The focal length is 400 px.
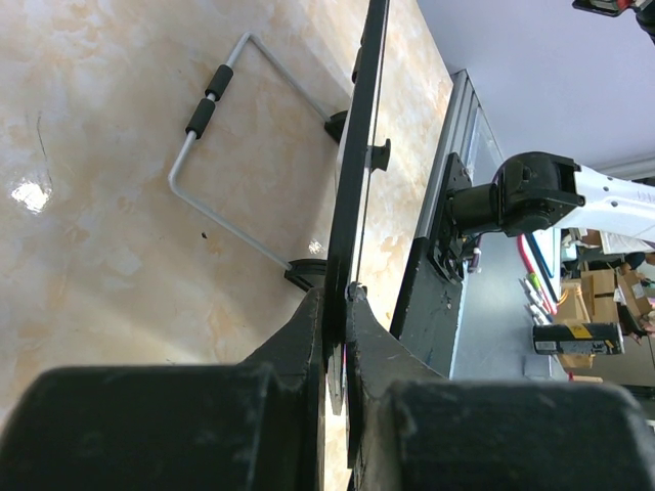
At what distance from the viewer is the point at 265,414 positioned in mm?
37

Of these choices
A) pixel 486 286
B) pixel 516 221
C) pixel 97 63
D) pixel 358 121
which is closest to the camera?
pixel 358 121

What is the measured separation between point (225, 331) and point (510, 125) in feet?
2.41

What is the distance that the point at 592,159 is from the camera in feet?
2.64

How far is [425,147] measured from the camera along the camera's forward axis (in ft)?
1.75

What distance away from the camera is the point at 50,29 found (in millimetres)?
193

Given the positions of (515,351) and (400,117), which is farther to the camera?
(515,351)

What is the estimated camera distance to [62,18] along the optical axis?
19.8cm

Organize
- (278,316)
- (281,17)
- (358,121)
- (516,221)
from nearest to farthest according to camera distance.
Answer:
(358,121) → (278,316) → (281,17) → (516,221)

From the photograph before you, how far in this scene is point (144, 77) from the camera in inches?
9.02

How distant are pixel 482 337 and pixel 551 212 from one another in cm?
23.8

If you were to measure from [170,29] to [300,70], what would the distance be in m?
0.12

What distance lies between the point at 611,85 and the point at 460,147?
29.4 centimetres

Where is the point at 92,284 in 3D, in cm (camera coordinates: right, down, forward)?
(-11.7, 1.9, 19.4)

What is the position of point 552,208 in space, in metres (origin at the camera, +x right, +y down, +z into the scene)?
(0.241, -0.042, 0.436)

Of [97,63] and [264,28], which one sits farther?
[264,28]

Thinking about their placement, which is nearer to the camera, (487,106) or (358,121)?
(358,121)

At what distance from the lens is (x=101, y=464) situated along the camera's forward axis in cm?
3.3

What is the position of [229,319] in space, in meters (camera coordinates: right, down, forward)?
(-0.065, 0.047, 0.254)

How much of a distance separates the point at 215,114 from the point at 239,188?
52mm

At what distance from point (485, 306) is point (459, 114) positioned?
1.024ft

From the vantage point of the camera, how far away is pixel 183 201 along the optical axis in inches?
9.40

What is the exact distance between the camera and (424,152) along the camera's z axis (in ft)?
1.74
